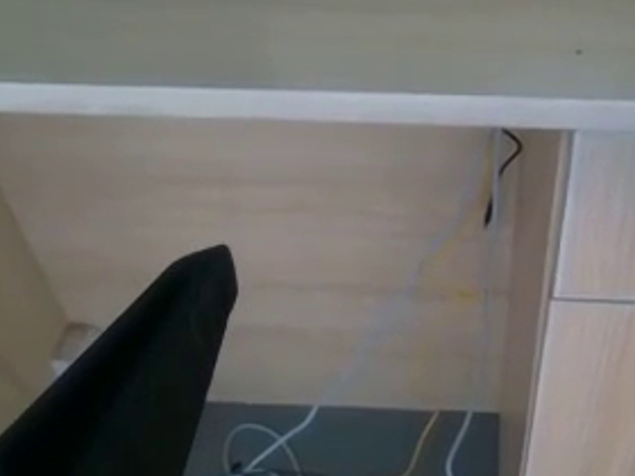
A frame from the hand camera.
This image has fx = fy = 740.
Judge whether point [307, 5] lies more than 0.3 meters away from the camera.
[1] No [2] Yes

2

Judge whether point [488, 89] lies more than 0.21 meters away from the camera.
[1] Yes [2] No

1

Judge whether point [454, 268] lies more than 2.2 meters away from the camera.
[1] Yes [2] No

2

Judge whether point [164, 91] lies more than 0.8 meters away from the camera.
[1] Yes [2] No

2

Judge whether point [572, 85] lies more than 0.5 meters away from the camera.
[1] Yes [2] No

2

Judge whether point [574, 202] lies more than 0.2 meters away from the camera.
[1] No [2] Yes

2

